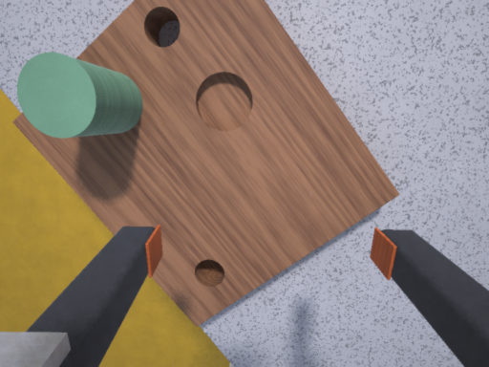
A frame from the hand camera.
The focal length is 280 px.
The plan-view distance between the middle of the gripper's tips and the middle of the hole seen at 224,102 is 2.5 inches.
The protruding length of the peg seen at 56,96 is 2.1 inches.
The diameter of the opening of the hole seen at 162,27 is 0.9 inches.
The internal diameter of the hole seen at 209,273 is 0.9 inches.
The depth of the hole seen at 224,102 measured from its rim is 0.3 inches.
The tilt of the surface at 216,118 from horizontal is 0°.
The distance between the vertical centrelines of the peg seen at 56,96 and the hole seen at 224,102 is 3.0 inches.
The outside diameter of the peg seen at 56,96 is 1.6 inches.
